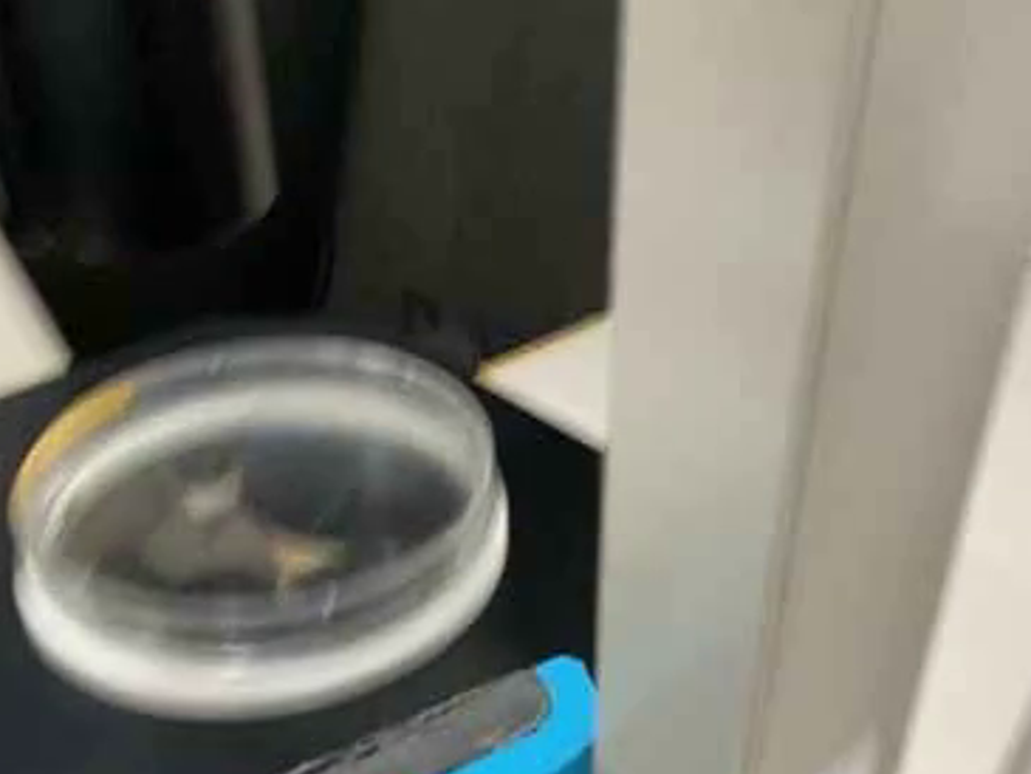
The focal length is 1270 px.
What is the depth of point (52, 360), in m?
0.308
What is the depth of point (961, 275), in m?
0.122
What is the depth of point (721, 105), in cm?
9.7
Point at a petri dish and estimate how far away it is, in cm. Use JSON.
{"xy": [258, 591], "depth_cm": 22.9}
